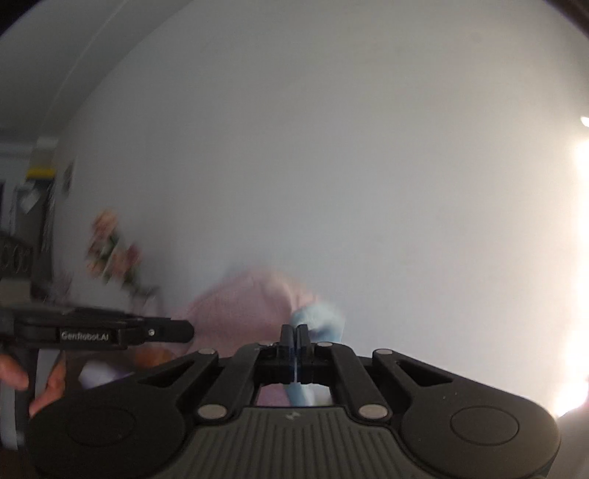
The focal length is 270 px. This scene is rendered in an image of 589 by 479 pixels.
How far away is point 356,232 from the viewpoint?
2.072 feet

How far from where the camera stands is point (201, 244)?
879 mm

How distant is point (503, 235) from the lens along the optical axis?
462mm

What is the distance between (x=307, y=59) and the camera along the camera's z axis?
2.239 feet

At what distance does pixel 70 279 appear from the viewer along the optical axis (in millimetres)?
1761

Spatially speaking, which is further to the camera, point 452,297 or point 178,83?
point 178,83

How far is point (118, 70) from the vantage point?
1418 millimetres

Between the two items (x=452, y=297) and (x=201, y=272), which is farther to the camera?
(x=201, y=272)

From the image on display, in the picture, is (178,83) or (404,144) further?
(178,83)

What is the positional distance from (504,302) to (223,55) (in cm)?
127.3

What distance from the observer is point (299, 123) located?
2.297ft

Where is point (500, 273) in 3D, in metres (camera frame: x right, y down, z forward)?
(0.442, 0.017, 0.468)

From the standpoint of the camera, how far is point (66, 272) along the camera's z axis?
1815 mm

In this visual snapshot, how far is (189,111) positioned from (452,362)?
1.232m

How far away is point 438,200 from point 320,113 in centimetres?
39.2

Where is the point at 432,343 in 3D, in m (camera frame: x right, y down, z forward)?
(0.315, 0.177, 0.552)

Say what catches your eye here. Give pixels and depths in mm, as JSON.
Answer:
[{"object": "blurred flower decoration", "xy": [114, 251], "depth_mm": 841}]

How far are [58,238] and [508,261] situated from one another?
3.167m
